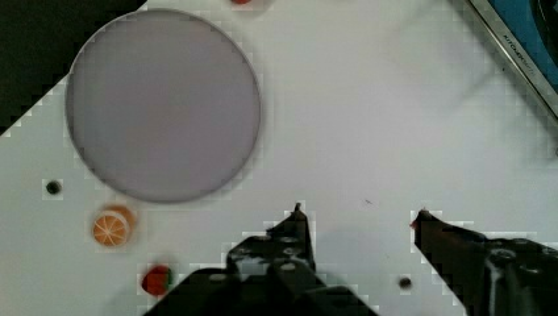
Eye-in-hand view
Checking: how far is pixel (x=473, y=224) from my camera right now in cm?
53

